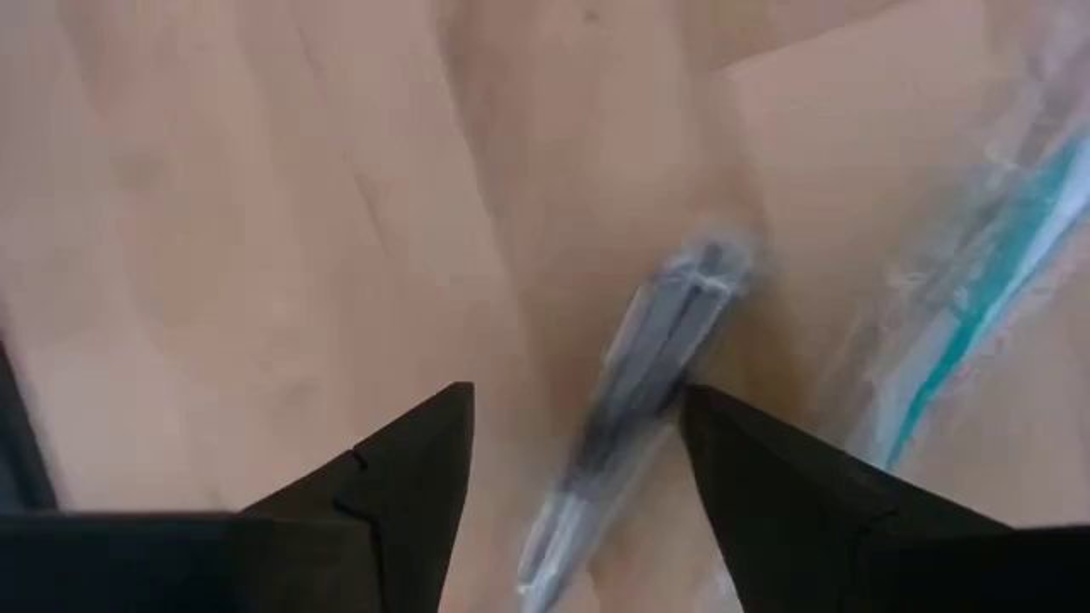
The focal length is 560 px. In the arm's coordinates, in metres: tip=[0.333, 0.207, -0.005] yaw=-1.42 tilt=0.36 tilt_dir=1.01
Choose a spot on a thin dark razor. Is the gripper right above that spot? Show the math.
Thin dark razor: pixel (639, 383)
Going straight down, the gripper lands at: (597, 398)
Error right in the picture ≈ 0.009 m
Error up in the picture ≈ 0.004 m
Picture right, in the arm's axes = (cos(yaw), sin(yaw)) = (cos(-1.42), sin(-1.42)) = (0.150, -0.989)
Picture up, in the arm's axes = (-sin(yaw), cos(yaw)) = (0.989, 0.150)
Move = error right * picture right + error up * picture up = 0.009 * (0.150, -0.989) + 0.004 * (0.989, 0.150) = (0.005, -0.008) m
Target = tip + move = (0.333, 0.207) + (0.005, -0.008) = (0.338, 0.199) m
Distance to move = sqrt(0.005^2 + (-0.008)^2) = 0.009 m
Lined up (within 0.02 m)? 0.009 < 0.02, so yes
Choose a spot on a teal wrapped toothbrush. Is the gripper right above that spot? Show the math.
Teal wrapped toothbrush: pixel (971, 292)
Going straight down, the gripper lands at: (597, 398)
Error right in the picture ≈ 0.064 m
Error up in the picture ≈ 0.024 m
Picture right, in the arm's axes = (cos(yaw), sin(yaw)) = (cos(-1.42), sin(-1.42)) = (0.150, -0.989)
Picture up, in the arm's axes = (-sin(yaw), cos(yaw)) = (0.989, 0.150)
Move = error right * picture right + error up * picture up = 0.064 * (0.150, -0.989) + 0.024 * (0.989, 0.150) = (0.033, -0.060) m
Target = tip + move = (0.333, 0.207) + (0.033, -0.060) = (0.366, 0.147) m
Distance to move = sqrt(0.033^2 + (-0.060)^2) = 0.068 m
Lined up (within 0.02 m)? 0.068 >= 0.02, so no
